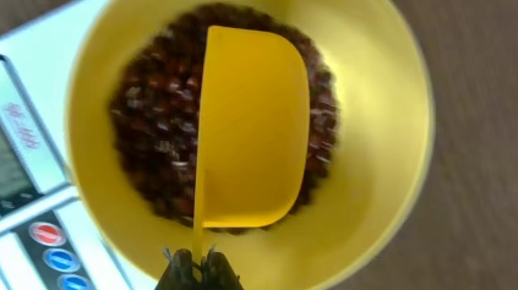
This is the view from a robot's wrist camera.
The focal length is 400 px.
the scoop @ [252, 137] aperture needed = 2.9 cm
